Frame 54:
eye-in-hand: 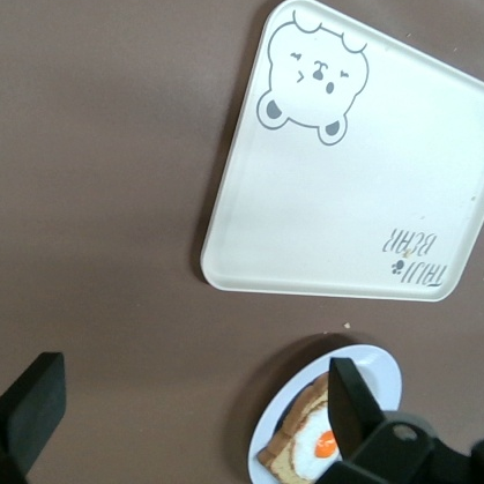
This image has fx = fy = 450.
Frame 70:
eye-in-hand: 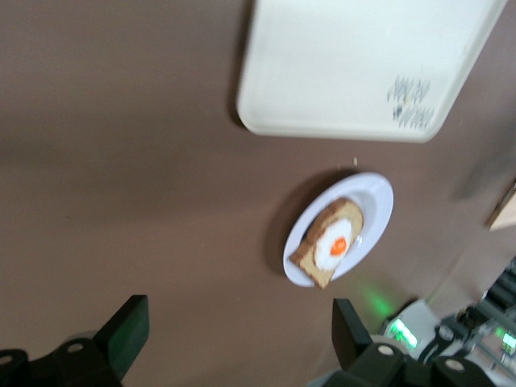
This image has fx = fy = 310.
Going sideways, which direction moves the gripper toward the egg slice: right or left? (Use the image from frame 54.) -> right
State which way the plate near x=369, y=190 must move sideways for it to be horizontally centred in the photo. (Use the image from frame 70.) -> left
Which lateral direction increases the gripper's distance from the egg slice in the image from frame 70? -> left
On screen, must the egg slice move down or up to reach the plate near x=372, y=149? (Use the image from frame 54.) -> up
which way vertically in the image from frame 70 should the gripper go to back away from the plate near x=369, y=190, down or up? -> down
